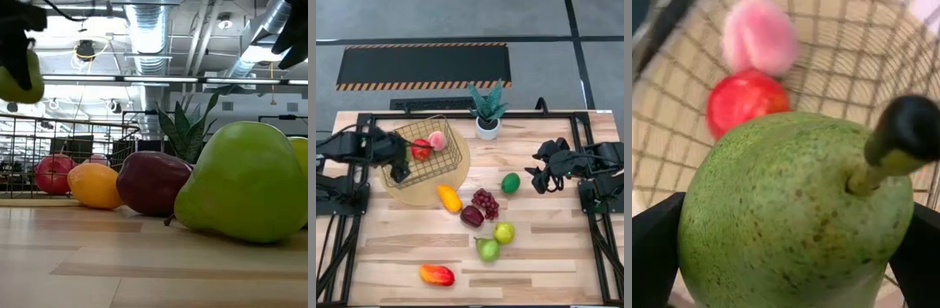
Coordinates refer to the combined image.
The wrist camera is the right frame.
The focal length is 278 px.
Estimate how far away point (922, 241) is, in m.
0.076
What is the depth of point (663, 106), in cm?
34.2
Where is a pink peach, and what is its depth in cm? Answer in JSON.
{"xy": [761, 34], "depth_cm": 24.8}
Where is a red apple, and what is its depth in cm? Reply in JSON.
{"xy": [748, 99], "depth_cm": 25.1}
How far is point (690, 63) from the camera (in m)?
0.344
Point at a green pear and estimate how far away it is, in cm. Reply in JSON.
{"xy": [792, 213], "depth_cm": 6.6}
